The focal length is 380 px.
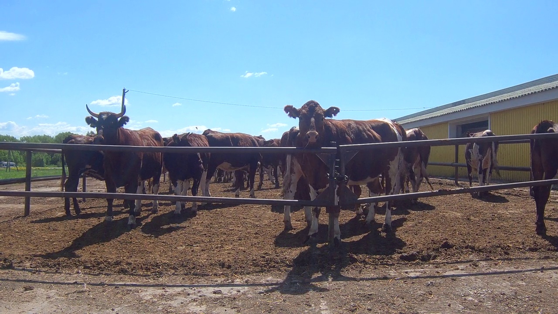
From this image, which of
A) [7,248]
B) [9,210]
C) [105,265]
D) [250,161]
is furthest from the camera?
[250,161]

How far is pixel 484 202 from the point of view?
9.31 meters

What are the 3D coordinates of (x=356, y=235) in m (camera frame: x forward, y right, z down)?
(6.07, 1.24, 1.26)

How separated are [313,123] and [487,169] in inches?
350

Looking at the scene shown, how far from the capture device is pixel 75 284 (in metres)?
3.95

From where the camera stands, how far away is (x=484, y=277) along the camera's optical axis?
12.9 ft

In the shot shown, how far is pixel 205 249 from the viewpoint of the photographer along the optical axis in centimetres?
530

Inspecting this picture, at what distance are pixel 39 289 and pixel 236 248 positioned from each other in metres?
2.35

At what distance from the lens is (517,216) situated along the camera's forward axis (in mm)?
7148

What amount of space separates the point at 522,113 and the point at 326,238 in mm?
14258

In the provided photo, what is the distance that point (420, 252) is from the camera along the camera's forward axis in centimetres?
484

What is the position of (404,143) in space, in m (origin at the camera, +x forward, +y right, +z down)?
(4.87, 1.62, -0.18)

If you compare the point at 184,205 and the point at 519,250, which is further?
the point at 184,205

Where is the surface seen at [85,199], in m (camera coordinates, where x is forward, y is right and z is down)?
(11.84, -6.07, 1.34)

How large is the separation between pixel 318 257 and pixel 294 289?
40.0 inches

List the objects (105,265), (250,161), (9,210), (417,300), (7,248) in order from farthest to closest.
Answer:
(250,161)
(9,210)
(7,248)
(105,265)
(417,300)

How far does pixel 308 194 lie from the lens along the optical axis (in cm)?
718

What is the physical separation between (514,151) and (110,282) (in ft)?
55.0

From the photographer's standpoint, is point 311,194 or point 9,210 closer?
point 311,194

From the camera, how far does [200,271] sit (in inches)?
169

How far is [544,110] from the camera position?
14.7 meters

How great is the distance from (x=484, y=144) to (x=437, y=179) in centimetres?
611

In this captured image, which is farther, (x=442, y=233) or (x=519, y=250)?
(x=442, y=233)
